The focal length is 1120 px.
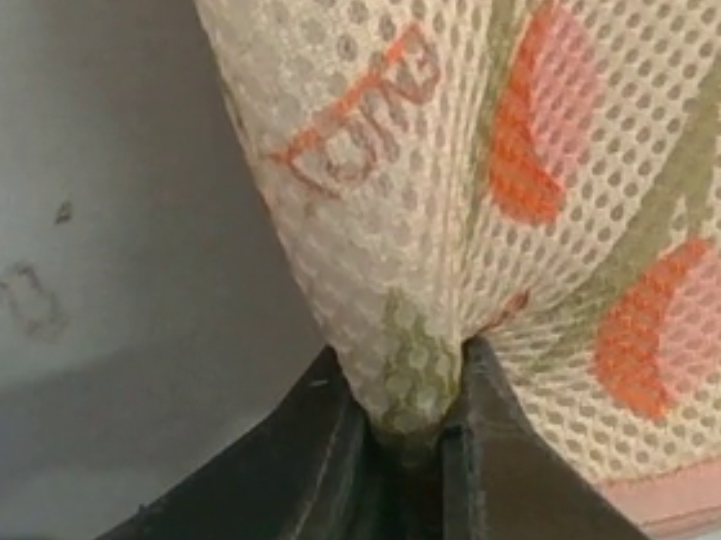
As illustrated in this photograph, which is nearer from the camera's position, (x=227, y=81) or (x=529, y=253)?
(x=227, y=81)

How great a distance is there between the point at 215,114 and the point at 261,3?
5.4cm

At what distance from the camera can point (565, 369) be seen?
0.502ft

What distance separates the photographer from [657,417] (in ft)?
0.53

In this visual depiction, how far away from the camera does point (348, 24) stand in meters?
0.10

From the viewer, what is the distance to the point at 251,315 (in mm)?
165

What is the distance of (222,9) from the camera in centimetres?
10.2

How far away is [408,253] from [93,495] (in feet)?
0.22

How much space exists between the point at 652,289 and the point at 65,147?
80 millimetres

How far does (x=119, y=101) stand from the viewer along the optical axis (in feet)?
0.48

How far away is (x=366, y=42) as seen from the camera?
10.5 cm

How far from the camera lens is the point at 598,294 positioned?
15.1cm

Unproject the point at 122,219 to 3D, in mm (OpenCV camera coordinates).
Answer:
(-31, -7, 149)

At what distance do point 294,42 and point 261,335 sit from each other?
72 mm

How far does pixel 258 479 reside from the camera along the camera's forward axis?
0.09m

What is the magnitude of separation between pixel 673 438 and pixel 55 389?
0.09 metres

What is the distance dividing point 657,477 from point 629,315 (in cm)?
2.7

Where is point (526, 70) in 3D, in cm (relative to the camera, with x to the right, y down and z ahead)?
(2.0, -2.4, 13.0)

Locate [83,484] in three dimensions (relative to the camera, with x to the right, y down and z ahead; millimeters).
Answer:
(-37, 29, 154)

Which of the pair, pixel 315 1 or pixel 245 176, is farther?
pixel 245 176
